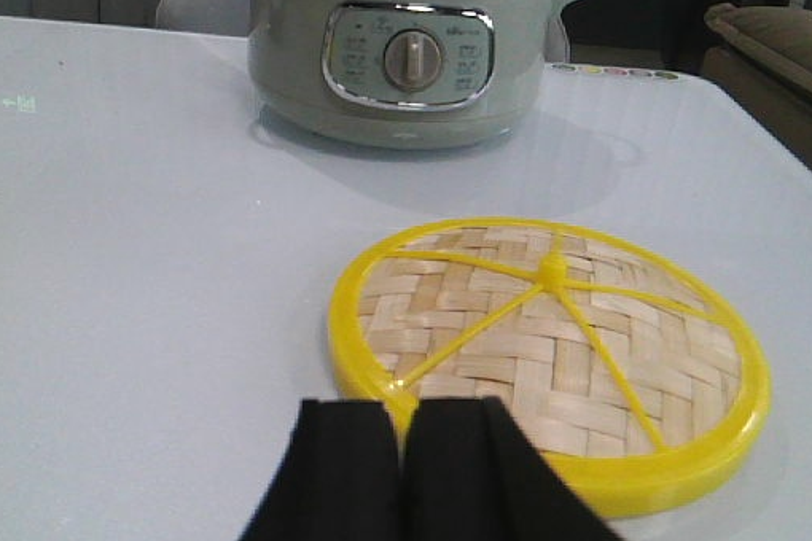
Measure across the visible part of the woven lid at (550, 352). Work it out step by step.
True size ≈ 21.4 cm
Edge pixels: (348, 268), (756, 438)
Size in pixels = √((756 − 348)² + (438 − 268)²) = 442 px
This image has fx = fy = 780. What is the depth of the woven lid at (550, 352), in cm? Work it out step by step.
Distance = focal length × true size / size in pixels = 780 × 21.4 / 442 = 37.8 cm
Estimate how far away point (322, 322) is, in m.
0.419
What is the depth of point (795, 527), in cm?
32.6
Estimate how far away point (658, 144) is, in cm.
68.8
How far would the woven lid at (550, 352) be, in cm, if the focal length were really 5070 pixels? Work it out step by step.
Distance = focal length × true size / size in pixels = 5070 × 21.4 / 442 = 245.5 cm
